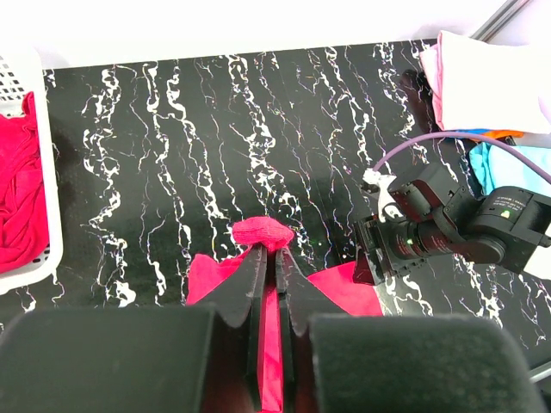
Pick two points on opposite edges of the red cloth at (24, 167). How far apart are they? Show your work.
Real span ≈ 23.3 cm
Opposite edges: (24, 99), (24, 264)
Span in the image = 264 − 99 = 165 px
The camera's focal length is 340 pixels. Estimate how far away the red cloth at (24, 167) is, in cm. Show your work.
Distance = focal length × real span / span in the image = 340 × 23.3 / 165 = 48.0 cm
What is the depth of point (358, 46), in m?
0.750
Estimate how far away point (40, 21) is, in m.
0.491
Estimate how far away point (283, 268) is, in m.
0.117
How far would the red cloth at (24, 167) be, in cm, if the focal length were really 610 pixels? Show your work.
Distance = focal length × real span / span in the image = 610 × 23.3 / 165 = 86.1 cm
